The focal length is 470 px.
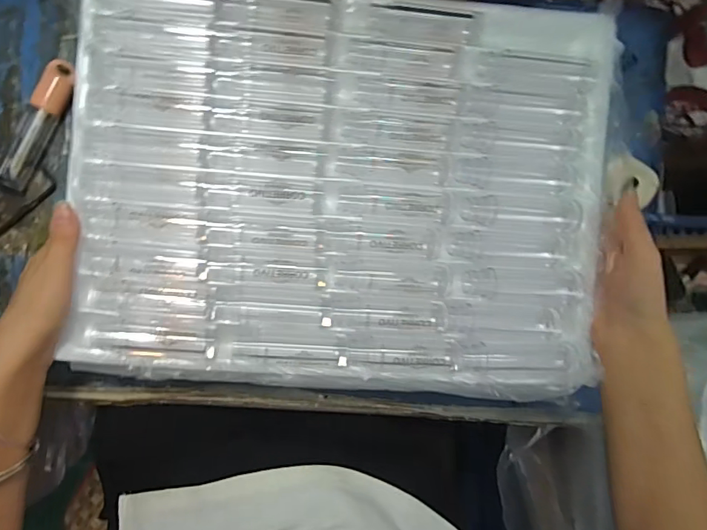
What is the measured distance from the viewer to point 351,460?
440 millimetres

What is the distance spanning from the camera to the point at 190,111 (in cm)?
33.8

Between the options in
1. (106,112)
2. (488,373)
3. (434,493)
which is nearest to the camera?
(106,112)

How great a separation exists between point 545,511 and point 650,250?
0.397 m

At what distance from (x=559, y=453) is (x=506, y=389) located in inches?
11.87

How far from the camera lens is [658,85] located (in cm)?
47.9

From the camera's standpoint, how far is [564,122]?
0.409 m

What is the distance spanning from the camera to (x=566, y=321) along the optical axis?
1.337ft

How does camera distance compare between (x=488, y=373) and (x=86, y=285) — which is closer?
(x=86, y=285)

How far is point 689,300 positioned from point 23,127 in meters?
0.813

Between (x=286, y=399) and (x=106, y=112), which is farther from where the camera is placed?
(x=286, y=399)

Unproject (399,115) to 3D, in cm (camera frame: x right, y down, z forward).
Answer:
(3.3, -11.5, 36.6)

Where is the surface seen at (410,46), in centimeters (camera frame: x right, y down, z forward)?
(4.3, -17.3, 37.8)

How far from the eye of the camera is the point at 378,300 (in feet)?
1.226

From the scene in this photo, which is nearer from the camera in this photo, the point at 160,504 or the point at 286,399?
the point at 160,504

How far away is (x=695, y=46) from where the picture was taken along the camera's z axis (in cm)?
49.5

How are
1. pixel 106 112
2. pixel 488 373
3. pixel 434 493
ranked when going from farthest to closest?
pixel 434 493 > pixel 488 373 > pixel 106 112

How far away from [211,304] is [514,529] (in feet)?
1.583

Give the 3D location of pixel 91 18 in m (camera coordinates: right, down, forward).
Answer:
(-0.196, -0.185, 0.325)

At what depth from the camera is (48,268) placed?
0.301 m

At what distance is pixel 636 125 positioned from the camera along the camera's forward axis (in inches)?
19.20

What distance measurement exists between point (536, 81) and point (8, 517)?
0.501 meters

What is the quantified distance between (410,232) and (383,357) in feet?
0.327
